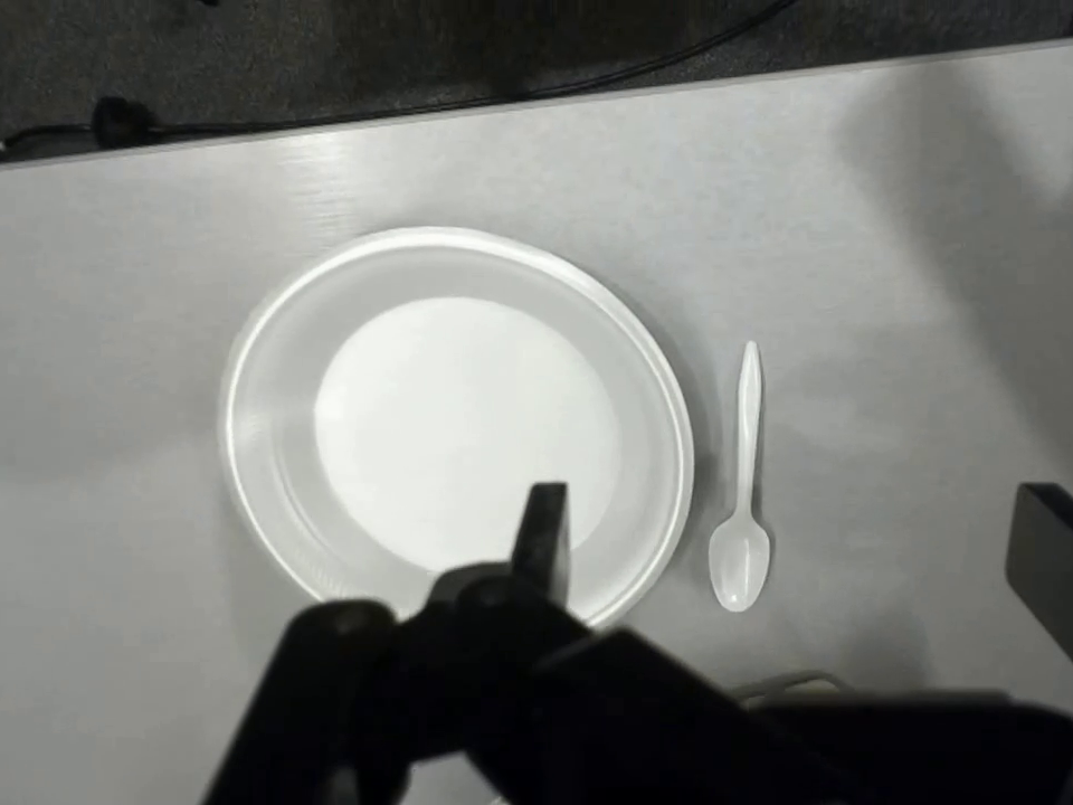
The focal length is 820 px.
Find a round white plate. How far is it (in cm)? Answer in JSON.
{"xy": [447, 376], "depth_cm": 39.4}
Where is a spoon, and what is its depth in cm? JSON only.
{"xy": [740, 546], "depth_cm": 41.9}
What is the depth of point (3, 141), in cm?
115.7
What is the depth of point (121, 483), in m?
0.428
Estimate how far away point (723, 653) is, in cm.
44.7
